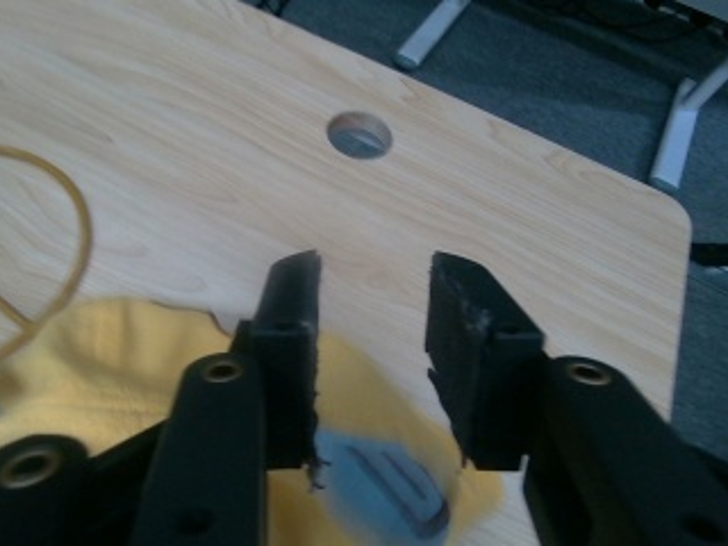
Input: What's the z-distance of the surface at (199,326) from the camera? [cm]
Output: 26.9
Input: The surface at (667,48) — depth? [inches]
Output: 67.0
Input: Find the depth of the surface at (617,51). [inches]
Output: 64.3
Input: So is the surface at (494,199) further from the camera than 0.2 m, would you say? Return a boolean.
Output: true
